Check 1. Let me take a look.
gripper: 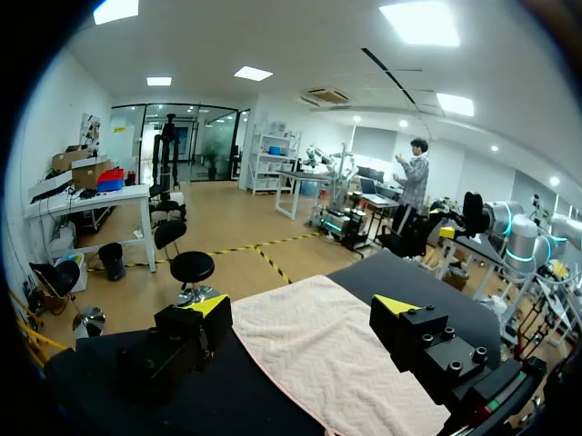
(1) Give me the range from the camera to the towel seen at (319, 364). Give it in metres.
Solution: 0.30 m
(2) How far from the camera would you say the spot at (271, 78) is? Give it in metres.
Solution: 2.59 m
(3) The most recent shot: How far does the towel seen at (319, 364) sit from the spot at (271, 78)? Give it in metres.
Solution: 3.66 m
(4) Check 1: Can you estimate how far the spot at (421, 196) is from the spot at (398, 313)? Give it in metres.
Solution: 2.44 m
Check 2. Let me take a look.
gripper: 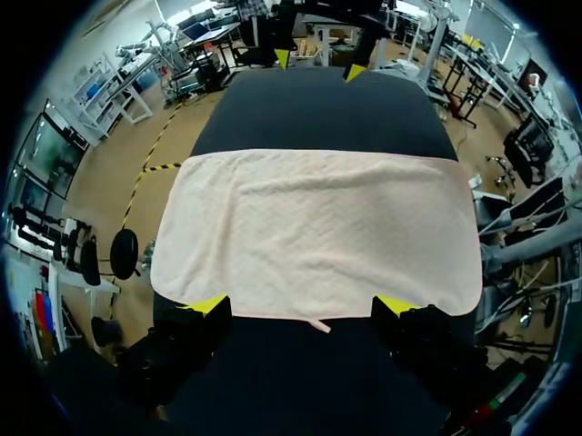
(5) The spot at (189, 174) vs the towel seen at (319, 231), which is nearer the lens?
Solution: the towel seen at (319, 231)
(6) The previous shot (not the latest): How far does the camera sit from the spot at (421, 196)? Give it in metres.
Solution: 2.00 m
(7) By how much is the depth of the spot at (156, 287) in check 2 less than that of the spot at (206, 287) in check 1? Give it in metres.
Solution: 1.04 m
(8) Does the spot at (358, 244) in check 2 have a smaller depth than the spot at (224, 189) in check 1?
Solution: yep
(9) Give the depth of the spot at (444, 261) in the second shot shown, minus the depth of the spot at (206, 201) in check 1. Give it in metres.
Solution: -2.91 m
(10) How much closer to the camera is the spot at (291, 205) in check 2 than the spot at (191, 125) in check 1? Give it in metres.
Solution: 3.26 m
